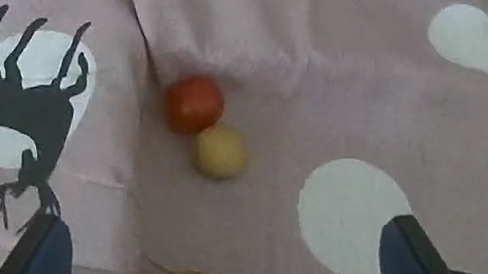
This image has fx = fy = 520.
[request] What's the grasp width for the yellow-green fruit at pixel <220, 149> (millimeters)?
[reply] about 24 mm
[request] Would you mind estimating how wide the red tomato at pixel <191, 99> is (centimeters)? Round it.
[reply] about 3 cm
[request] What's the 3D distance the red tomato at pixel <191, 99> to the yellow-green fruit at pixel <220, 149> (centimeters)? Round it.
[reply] about 3 cm
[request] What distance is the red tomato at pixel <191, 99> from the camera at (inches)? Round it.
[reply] about 10 in
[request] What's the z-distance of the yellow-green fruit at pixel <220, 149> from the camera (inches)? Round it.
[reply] about 9 in
